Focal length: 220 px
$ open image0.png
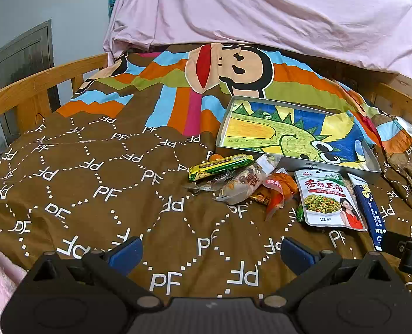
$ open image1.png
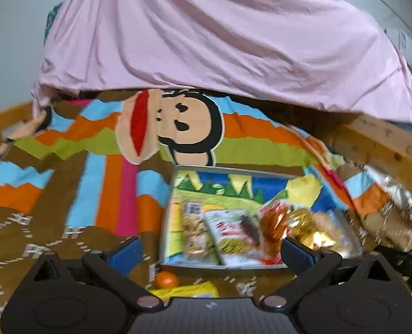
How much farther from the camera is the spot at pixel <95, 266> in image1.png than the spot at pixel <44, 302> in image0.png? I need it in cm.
3.5 cm
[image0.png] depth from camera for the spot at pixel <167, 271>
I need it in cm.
19.9 cm
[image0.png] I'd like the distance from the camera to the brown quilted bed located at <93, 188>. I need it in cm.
26.1 cm
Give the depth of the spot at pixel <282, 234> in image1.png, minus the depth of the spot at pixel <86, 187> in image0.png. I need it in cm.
7.3 cm
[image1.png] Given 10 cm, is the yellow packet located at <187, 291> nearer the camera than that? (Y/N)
N
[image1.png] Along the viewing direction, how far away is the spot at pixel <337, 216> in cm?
39.6 cm
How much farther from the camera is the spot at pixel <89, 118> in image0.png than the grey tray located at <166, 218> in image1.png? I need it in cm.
5.6 cm
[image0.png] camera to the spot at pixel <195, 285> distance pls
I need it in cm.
18.8 cm
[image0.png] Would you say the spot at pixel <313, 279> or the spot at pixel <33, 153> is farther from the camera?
the spot at pixel <33, 153>
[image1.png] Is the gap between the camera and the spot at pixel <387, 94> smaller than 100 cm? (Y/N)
Y
